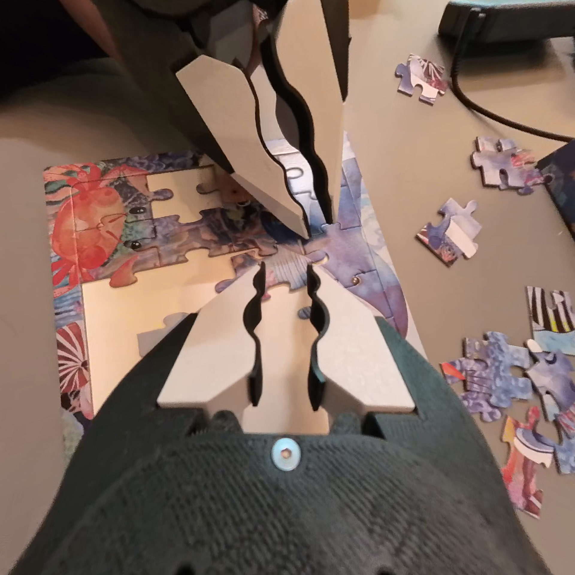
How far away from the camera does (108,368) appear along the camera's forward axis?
0.139 metres

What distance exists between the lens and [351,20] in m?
0.224

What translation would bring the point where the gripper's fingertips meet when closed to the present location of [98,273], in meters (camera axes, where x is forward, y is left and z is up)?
(-0.003, 0.118, -0.006)

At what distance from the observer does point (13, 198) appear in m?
0.154

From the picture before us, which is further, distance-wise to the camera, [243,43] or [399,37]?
[399,37]

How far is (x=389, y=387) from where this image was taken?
6.7 centimetres

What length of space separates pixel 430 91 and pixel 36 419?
368 mm

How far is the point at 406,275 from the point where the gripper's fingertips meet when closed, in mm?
88

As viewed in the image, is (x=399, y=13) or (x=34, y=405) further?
(x=399, y=13)

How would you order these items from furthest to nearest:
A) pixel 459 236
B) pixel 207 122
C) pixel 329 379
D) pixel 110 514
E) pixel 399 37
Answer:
pixel 399 37 → pixel 459 236 → pixel 207 122 → pixel 329 379 → pixel 110 514

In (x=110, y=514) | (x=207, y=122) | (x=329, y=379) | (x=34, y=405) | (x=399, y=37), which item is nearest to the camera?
(x=110, y=514)

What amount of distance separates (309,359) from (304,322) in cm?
2.4

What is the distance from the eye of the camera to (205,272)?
0.158 metres

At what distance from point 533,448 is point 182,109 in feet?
0.901

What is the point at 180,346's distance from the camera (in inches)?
3.13

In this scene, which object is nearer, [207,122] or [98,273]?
[207,122]

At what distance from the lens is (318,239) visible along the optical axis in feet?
0.563

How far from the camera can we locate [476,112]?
216 millimetres

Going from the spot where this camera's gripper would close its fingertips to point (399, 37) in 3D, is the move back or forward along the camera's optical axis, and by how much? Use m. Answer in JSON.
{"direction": "forward", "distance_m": 0.074}

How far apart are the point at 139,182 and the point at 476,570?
21.7cm

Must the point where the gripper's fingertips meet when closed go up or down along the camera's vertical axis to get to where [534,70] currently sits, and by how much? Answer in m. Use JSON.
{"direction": "up", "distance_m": 0.198}

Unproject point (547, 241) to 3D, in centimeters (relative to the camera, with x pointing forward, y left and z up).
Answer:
(19.3, -20.9, 3.7)

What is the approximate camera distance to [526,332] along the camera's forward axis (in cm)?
17.4

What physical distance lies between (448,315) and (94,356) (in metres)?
0.229

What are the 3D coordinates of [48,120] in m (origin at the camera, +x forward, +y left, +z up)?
(0.169, 0.167, 0.117)

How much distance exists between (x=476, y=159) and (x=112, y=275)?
288mm

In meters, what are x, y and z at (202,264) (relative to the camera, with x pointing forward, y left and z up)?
(0.159, 0.056, 0.015)
